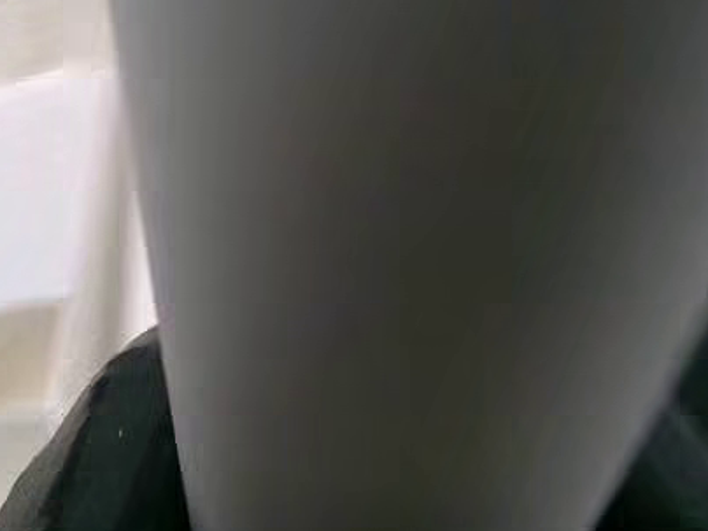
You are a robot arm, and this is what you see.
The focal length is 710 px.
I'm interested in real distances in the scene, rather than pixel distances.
The spot at pixel [184, 468] and the spot at pixel [325, 142] sit about 31 mm from each other.
From the look of it, the spot at pixel [325, 142] is 49 mm from the camera.
The real-world distance between the spot at pixel [127, 524] and the spot at pixel [298, 18] is approximately 40 mm.
From the viewpoint of this photo, the spot at pixel [333, 172] is 50 mm away.
The straight-line distance between the spot at pixel [482, 41] and the spot at pixel [666, 70] is 15 mm.
The range from the camera to the spot at pixel [666, 70] is 52 mm.
